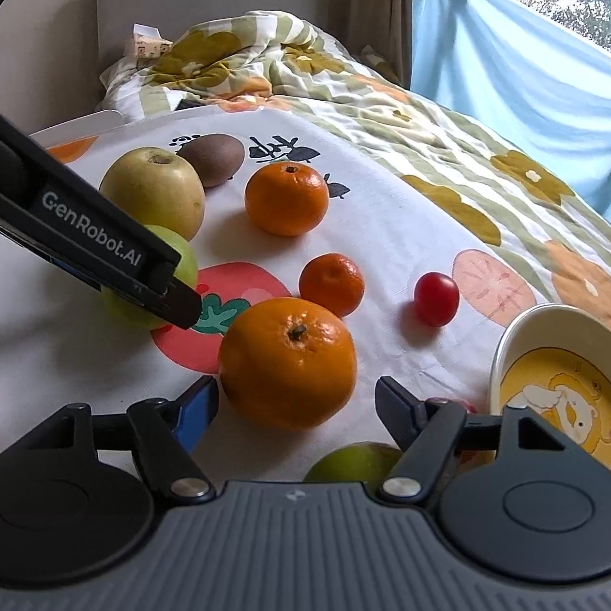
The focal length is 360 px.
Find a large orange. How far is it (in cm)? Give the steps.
Location: (288, 357)
Edges: (220, 350), (356, 374)
Size in the image = √((356 - 220)² + (374 - 350)²) = 138 px
Physical size ≈ 5.6 cm
Distance = focal length · physical size / size in the image = 360 · 5.6 / 138 = 14.6 cm
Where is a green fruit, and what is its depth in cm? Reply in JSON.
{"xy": [368, 461], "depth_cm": 11.9}
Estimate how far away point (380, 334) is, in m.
0.21
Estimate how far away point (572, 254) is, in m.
0.65
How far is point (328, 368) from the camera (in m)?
0.14
